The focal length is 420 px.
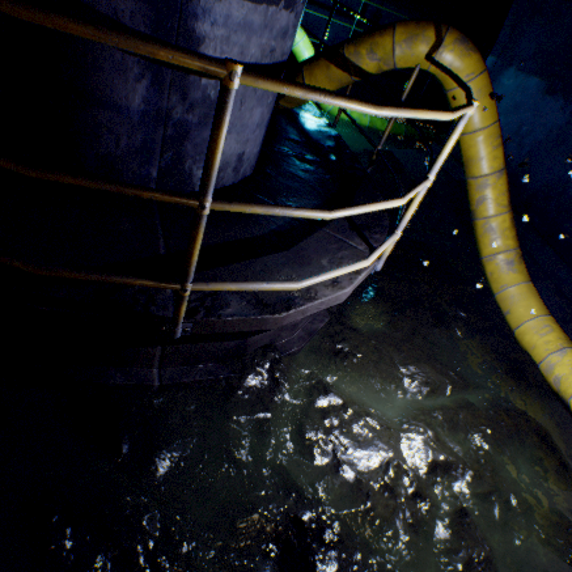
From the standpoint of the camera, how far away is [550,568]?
2724mm

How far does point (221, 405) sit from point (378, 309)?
7.12ft

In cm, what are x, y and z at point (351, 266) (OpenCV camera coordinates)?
(41, -11, 269)

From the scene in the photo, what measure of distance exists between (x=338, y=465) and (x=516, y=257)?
11.1ft

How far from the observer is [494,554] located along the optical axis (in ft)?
8.66

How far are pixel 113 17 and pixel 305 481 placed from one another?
9.89 feet

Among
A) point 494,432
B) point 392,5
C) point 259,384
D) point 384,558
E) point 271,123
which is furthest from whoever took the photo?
point 392,5

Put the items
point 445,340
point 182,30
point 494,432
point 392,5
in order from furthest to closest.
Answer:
point 392,5 → point 445,340 → point 494,432 → point 182,30

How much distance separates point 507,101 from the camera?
7290 millimetres

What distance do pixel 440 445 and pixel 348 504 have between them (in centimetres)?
96

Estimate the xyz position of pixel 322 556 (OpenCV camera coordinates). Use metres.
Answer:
(0.19, 1.46, 2.14)

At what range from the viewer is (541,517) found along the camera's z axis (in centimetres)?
300

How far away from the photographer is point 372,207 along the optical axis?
2.33 meters

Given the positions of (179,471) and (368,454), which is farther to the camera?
(368,454)

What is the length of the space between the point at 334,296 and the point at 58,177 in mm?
1817

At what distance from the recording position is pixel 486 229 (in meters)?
4.84

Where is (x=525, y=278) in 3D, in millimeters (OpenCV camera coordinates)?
(2626, -66, 4716)

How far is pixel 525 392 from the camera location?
161 inches

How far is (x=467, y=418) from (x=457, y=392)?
0.36 m

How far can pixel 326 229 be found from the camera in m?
3.58

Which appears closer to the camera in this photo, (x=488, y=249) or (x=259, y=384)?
(x=259, y=384)

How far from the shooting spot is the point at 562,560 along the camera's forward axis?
2.79 metres

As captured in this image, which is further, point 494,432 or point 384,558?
point 494,432
